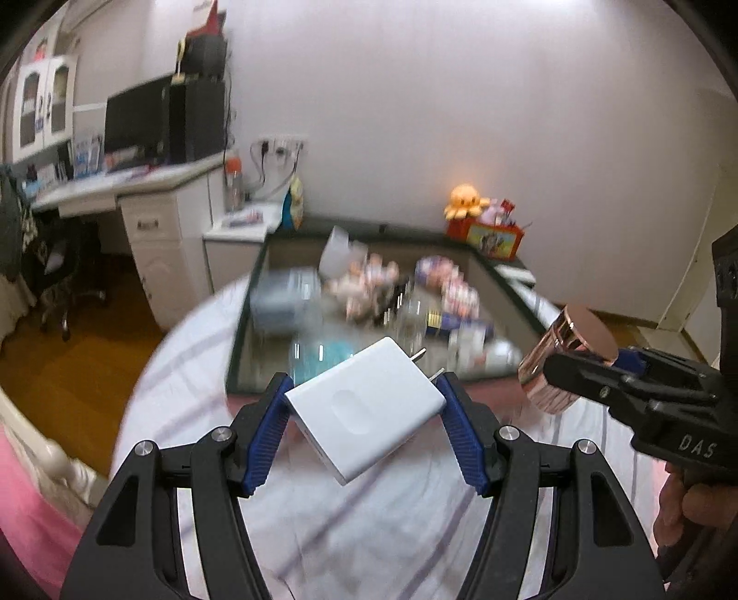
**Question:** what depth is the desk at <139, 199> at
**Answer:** Maybe 75.0 centimeters.

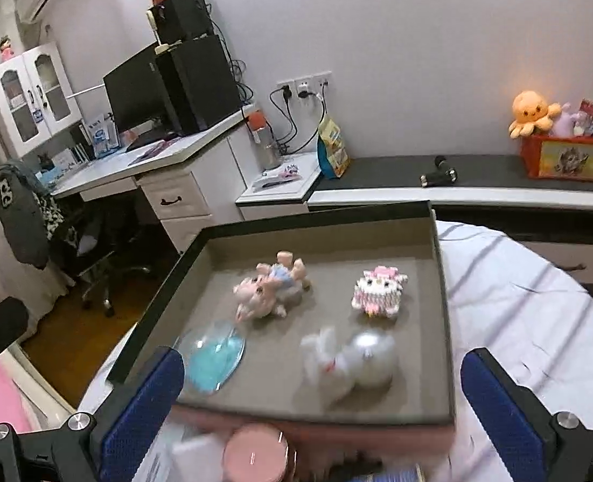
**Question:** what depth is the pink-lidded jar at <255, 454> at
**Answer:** Maybe 17.4 centimeters.

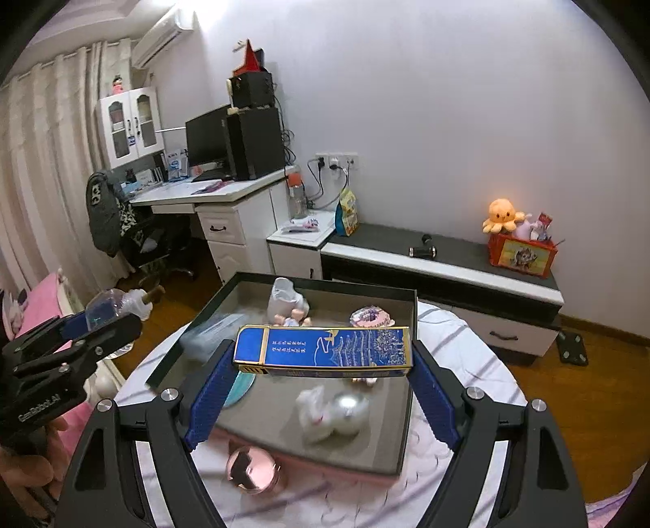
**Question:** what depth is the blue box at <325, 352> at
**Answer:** Maybe 10.2 centimeters.

